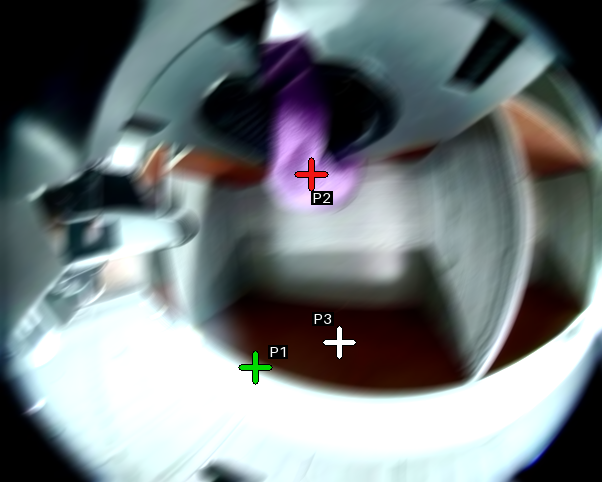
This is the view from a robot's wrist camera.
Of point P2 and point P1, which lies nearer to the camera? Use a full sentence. Comparing how far point P2 and point P1 are from the camera, the nearer is point P2.
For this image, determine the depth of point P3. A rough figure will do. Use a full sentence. The distance between the lens and point P3 is 128 mm.
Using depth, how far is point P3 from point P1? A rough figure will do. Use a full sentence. A string stretched from point P3 to point P1 would measure 87 mm.
